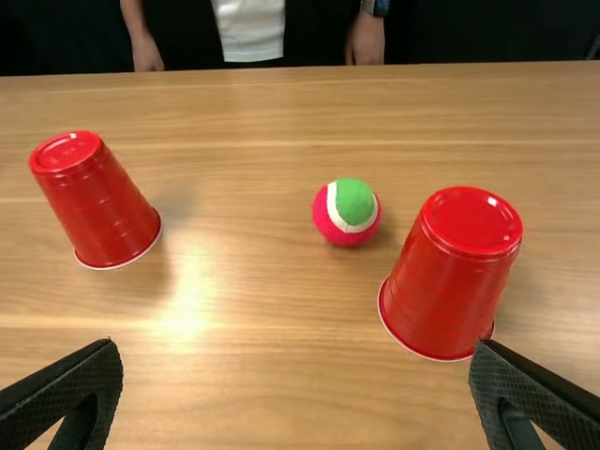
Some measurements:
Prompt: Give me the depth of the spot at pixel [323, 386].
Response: 11.0 in.

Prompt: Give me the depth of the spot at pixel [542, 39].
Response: 30.2 in.

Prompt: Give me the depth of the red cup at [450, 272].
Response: 9.1 in.

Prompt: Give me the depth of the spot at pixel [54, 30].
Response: 28.9 in.

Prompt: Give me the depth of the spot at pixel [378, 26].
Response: 26.7 in.

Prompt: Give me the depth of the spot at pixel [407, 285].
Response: 10.5 in.

